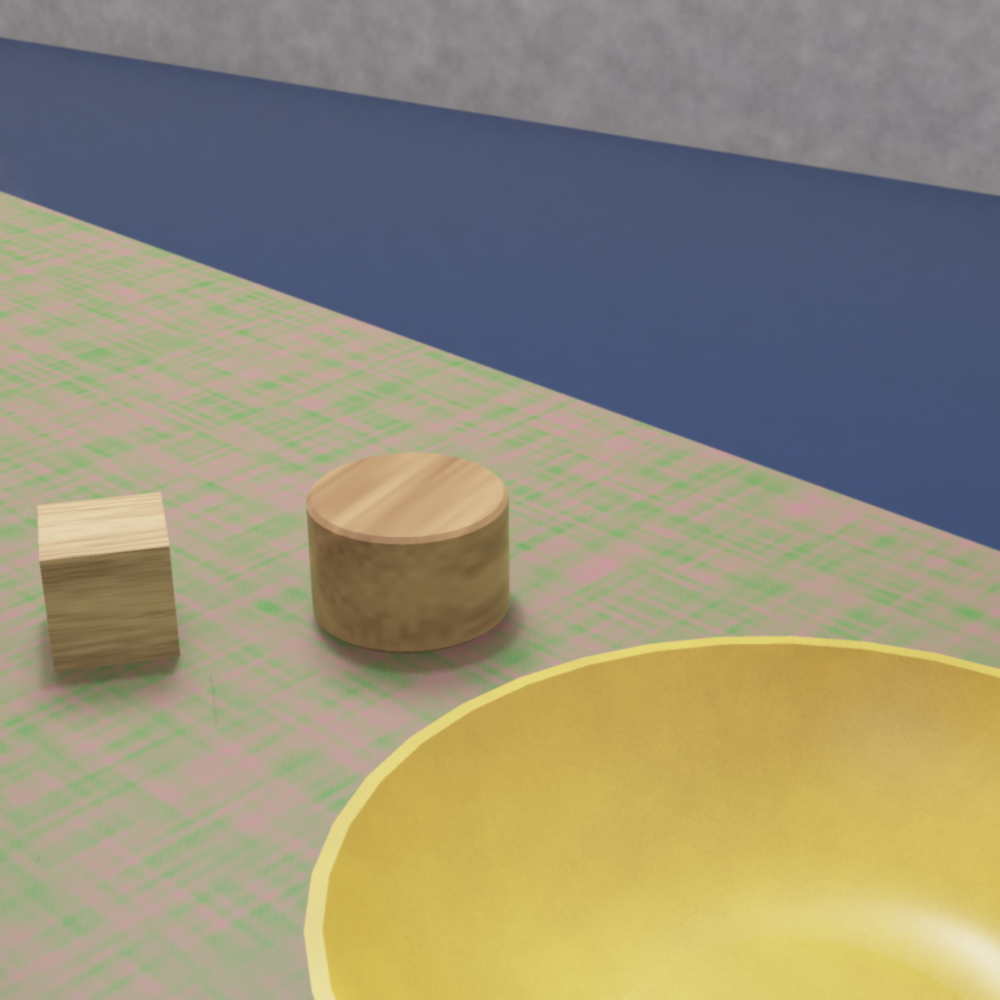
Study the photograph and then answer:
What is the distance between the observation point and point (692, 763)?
387 mm

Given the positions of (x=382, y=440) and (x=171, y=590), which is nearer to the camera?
(x=171, y=590)

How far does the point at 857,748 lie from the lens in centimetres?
38.7

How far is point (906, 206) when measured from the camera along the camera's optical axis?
361.5cm

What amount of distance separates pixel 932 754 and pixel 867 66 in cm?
351.9

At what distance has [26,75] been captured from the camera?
4.649m

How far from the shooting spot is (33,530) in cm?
53.6

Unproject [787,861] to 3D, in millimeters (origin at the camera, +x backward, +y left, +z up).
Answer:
(-380, -58, -73)

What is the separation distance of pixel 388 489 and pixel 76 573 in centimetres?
8.1

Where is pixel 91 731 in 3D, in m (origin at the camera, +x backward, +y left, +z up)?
(-0.442, 0.096, -0.054)

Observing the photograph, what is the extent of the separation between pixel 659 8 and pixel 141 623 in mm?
3641

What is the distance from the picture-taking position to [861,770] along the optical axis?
1.264ft

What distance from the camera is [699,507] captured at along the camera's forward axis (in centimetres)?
54.4

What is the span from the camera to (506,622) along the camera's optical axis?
19.13 inches

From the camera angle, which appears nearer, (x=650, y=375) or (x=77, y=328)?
(x=77, y=328)

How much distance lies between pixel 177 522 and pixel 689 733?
0.672 feet

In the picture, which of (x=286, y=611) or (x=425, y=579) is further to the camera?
(x=286, y=611)

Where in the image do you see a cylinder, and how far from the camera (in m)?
(409,552), 0.458 m
